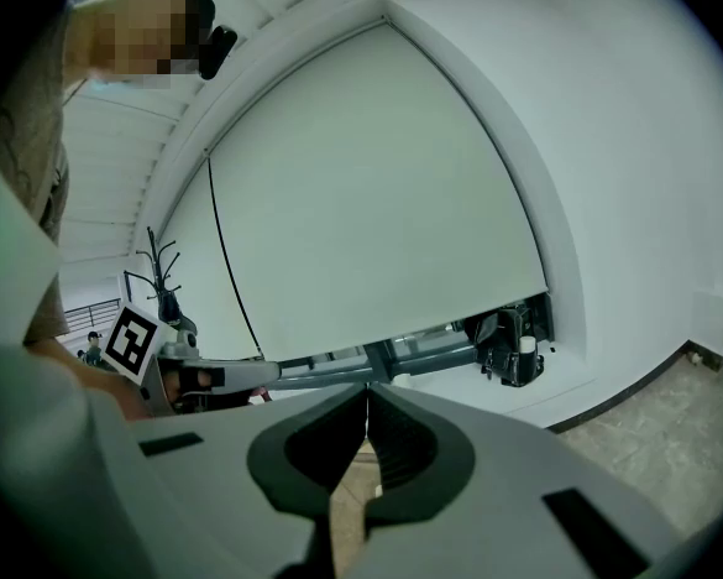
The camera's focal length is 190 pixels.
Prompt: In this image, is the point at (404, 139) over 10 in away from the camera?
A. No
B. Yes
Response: B

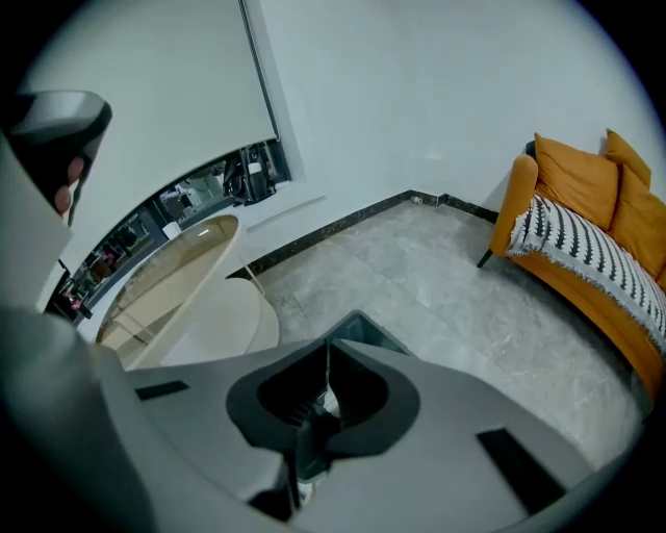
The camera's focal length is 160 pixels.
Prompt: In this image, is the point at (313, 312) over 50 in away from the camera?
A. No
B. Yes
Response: A

